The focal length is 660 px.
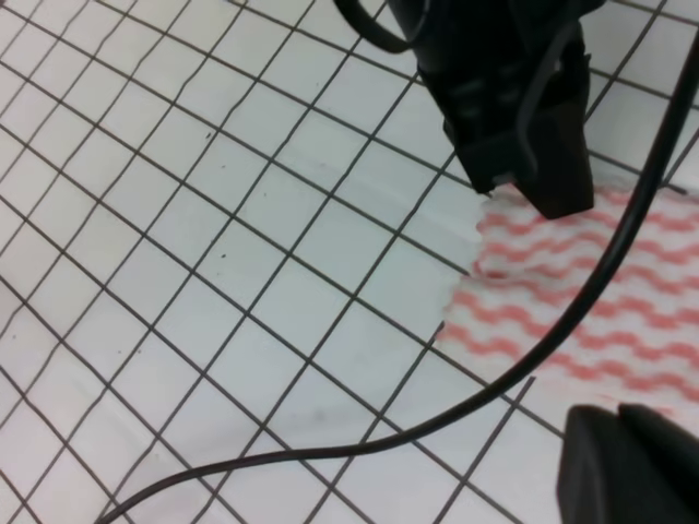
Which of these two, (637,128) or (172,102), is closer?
(637,128)

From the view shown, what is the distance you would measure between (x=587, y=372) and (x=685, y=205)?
0.082 metres

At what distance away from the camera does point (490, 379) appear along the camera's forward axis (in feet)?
0.952

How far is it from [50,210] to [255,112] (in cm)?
15.1

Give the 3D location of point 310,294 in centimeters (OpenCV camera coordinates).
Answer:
(-1.4, 0.7, 34.4)

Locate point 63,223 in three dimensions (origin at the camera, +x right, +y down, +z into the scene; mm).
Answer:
(-174, -37, 424)

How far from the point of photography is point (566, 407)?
0.274 meters

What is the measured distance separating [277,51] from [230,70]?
32 mm

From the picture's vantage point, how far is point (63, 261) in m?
0.414

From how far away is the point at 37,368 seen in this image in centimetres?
39.6

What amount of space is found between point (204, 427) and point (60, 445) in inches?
3.61

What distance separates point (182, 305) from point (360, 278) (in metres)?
0.105

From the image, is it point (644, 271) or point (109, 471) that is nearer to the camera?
point (644, 271)

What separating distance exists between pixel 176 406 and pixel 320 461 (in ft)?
0.292

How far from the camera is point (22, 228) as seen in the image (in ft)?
1.435

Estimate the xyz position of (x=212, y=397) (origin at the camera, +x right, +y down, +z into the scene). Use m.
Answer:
(-0.065, 0.061, 0.346)

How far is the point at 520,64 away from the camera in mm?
191

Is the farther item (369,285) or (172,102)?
(172,102)

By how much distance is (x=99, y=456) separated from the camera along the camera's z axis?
0.359 meters

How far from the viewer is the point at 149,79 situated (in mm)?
437

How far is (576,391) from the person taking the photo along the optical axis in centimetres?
27.4
